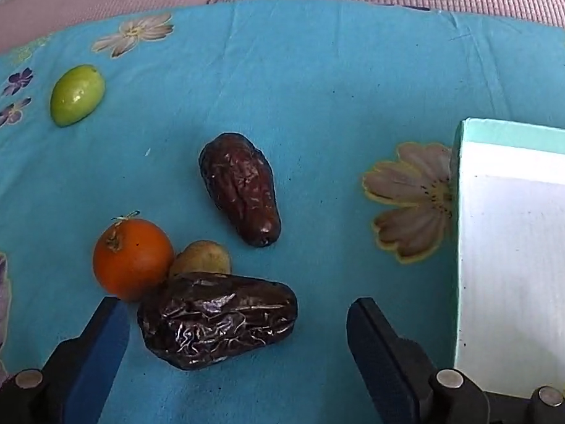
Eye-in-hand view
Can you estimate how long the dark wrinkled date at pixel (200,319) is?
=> 2 inches.
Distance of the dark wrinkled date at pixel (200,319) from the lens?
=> 5 inches.
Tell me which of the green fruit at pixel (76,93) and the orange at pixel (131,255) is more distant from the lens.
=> The green fruit.
